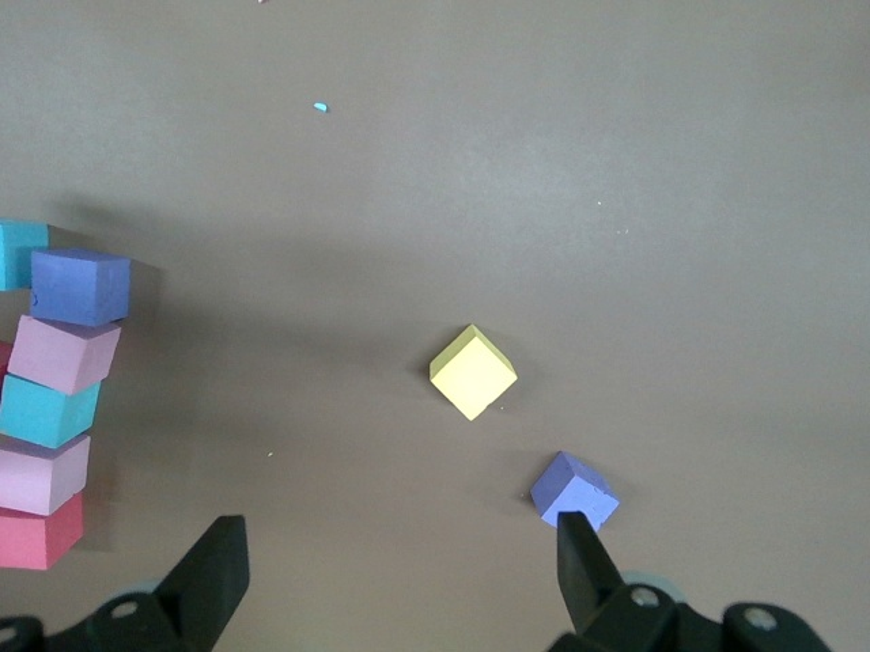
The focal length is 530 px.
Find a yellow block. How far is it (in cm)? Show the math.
Position in the image: (472, 372)
Edges: (447, 348), (497, 398)
Size in pixels = √((497 - 447)² + (398 - 348)²) = 71 px
Actual size ≈ 6.9 cm
Depth = focal length × actual size / size in pixels = 530 × 6.9 / 71 = 51.5 cm
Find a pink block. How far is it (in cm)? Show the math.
Position in the image: (61, 356)
Edges: (54, 388), (70, 324)
Size in pixels = √((70 - 54)² + (388 - 324)²) = 66 px
Actual size ≈ 6.4 cm
Depth = focal length × actual size / size in pixels = 530 × 6.4 / 66 = 51.4 cm
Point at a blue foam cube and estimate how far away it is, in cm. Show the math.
Position in the image: (568, 485)
Edges: (543, 474), (604, 522)
Size in pixels = √((604 - 543)² + (522 - 474)²) = 78 px
Actual size ≈ 7.8 cm
Depth = focal length × actual size / size in pixels = 530 × 7.8 / 78 = 53.0 cm
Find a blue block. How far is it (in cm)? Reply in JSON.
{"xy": [79, 284], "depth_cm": 47.9}
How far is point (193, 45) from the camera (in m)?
0.492
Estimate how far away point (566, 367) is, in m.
0.563
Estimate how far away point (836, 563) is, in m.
0.619
